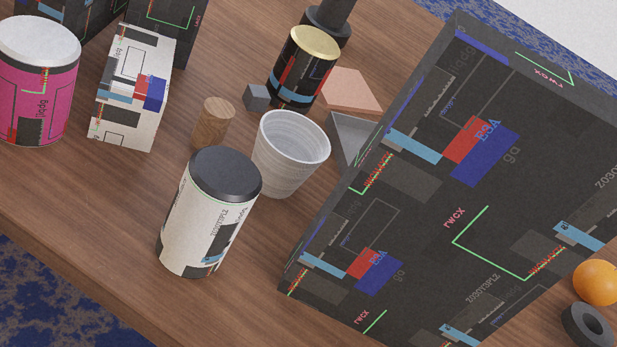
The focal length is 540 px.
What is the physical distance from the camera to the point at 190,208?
0.46m

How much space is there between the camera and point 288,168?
59.7cm

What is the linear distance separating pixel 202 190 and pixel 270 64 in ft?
1.48

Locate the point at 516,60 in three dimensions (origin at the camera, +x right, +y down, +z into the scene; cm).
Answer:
(14.4, -7.8, 37.6)

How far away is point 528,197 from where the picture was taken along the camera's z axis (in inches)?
16.52

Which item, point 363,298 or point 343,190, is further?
point 363,298

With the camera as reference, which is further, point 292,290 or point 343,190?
point 292,290

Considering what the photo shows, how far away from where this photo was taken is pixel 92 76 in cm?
65.6

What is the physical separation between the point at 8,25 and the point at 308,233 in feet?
1.10

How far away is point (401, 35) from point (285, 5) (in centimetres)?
27.9

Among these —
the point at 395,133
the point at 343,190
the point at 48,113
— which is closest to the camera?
the point at 395,133

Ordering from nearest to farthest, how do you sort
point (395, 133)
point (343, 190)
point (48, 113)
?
point (395, 133) < point (343, 190) < point (48, 113)

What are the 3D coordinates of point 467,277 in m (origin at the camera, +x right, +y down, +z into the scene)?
(0.141, 0.092, 0.482)

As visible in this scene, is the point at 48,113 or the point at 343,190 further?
the point at 48,113

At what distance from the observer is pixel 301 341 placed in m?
0.52

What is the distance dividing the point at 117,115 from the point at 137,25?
17.3cm

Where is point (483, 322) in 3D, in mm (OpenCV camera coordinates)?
(164, 140, 510)

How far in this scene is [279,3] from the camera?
1017 millimetres

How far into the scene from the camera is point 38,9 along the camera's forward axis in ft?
1.93

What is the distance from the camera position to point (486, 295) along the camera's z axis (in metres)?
0.49

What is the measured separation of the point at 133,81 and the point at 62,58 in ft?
0.28

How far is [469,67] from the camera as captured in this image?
0.37 meters

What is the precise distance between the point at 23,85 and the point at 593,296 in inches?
28.96
